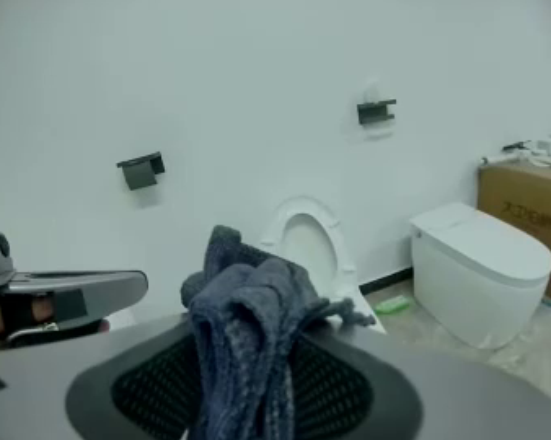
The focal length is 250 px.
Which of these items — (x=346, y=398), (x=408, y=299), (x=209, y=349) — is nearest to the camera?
(x=346, y=398)

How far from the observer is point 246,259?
0.115m

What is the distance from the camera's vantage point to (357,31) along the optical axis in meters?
0.990

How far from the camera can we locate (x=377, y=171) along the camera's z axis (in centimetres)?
125.3

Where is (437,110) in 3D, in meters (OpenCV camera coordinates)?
(0.935, -0.596, 1.204)

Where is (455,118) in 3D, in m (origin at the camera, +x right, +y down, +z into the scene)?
(1.087, -0.573, 1.243)

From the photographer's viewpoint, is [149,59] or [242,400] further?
[149,59]

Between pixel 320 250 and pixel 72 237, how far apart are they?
1224mm

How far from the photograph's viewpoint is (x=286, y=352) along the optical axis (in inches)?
3.64

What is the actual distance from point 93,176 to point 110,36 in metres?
0.667

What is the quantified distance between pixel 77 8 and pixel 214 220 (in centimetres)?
124.9

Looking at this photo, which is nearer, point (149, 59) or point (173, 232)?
point (149, 59)

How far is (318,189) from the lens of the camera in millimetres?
1220

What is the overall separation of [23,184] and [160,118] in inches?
33.16

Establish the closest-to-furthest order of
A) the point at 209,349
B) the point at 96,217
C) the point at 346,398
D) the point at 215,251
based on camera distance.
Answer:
the point at 346,398
the point at 209,349
the point at 215,251
the point at 96,217

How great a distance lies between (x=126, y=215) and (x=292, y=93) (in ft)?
3.244

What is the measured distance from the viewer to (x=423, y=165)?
4.255ft

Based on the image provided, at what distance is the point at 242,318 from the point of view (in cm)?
8.8

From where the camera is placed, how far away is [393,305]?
1344mm

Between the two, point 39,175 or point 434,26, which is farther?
point 434,26

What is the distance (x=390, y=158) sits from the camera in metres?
1.242

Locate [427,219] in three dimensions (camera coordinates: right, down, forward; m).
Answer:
(0.803, 0.008, 1.216)

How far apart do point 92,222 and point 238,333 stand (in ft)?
4.292
